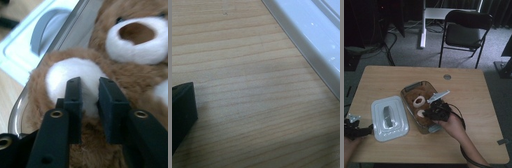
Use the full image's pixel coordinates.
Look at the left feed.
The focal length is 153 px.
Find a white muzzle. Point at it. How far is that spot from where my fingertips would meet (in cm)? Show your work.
Where the fingertips would meet: at (86, 92), depth ≈ 11.2 cm
White muzzle: at (140, 38), depth ≈ 15.3 cm
Forward = object depth - fingertip depth = 15.3 - 11.2 = 4.1 cm
Right of the fingertips ≈ 5.7 cm
Down from the fingertips ≈ -5.2 cm
Straight-line distance = sqrt(forward^2 + right^2 + down^2) = sqrt(4.1^2 + 5.7^2 + (-5.2)^2) = 8.7 cm
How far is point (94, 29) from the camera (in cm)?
19.3
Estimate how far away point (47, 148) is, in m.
0.053
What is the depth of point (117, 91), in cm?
8.7
